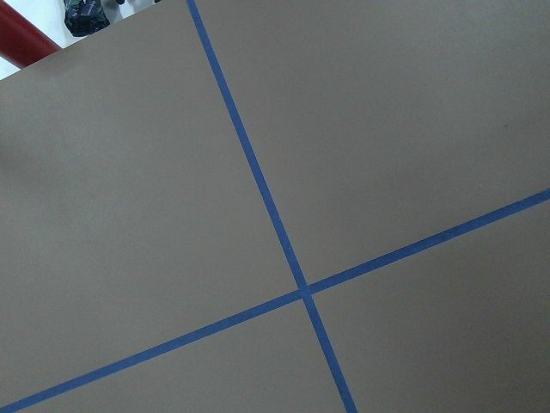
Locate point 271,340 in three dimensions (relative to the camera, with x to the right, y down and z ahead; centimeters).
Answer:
(-0.4, 13.7, 41.6)

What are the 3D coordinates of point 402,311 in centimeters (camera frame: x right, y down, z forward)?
(12.7, 10.3, 40.0)

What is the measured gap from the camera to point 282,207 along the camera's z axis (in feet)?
1.434

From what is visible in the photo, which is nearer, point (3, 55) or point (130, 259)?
point (130, 259)

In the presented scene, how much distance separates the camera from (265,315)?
16.58 inches

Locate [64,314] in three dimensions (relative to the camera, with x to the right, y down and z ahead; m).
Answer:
(-0.242, 0.121, 0.457)

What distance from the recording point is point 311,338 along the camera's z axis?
0.410 m

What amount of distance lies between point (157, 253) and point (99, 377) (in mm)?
149

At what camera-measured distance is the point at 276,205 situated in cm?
43.9

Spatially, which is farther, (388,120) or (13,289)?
(13,289)

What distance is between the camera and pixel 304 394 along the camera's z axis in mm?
402

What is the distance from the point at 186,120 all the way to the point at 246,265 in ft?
0.607

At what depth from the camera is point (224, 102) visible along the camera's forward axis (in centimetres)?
46.9

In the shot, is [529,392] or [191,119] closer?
[529,392]

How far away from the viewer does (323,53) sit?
459 mm

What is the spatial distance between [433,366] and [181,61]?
438mm

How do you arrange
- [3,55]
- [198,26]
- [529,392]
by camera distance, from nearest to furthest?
1. [529,392]
2. [198,26]
3. [3,55]

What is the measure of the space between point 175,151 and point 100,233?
0.129 meters

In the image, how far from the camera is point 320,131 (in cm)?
44.4

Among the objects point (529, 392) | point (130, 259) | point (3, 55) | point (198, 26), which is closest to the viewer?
point (529, 392)

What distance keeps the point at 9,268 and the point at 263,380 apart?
33.2 centimetres

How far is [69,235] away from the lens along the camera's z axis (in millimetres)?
473

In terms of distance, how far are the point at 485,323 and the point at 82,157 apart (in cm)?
48.3
